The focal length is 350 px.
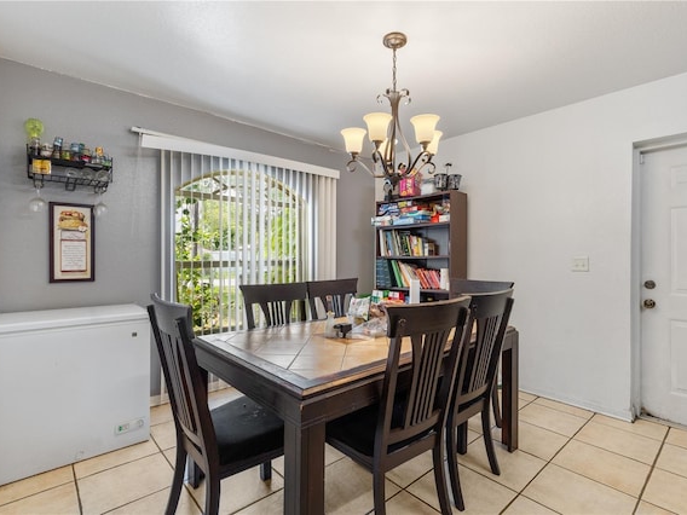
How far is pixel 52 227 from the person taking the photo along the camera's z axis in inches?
93.4

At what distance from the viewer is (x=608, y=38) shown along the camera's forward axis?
1.97m

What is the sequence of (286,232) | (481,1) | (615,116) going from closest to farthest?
(481,1) → (615,116) → (286,232)

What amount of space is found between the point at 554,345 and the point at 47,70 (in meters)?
4.28

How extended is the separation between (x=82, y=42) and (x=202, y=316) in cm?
200

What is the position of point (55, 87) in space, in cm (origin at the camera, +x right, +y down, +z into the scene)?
(-191, -113, 239)

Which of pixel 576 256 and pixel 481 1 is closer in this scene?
pixel 481 1

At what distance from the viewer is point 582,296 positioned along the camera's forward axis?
2807 mm

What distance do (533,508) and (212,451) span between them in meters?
1.53

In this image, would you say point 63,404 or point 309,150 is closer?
point 63,404

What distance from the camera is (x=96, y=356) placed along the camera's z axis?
213cm

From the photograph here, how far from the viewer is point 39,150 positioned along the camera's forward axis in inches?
86.7

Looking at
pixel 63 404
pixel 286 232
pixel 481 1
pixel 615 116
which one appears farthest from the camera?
pixel 286 232

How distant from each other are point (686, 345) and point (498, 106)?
2.26m

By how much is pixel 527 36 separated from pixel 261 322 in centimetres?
288

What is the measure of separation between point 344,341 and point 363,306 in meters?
0.34

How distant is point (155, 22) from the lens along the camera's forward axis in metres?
1.89

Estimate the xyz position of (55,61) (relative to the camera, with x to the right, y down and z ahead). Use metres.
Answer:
(-1.81, -1.24, 2.27)

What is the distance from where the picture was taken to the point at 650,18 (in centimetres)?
180

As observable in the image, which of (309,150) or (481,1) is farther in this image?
(309,150)

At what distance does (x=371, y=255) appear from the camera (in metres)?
4.42

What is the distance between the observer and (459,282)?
103 inches

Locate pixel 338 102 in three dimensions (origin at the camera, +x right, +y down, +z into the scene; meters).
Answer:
(-0.04, -1.23, 2.80)
